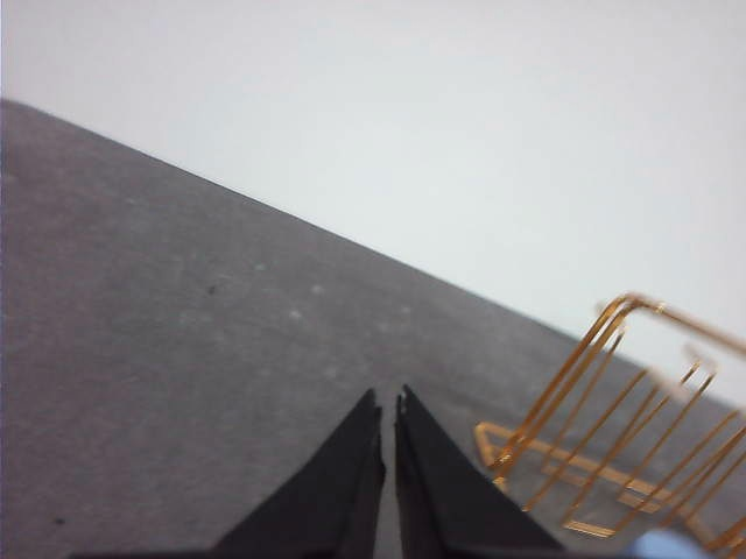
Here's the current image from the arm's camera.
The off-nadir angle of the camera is 69 deg.
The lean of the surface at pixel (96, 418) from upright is 90 deg.
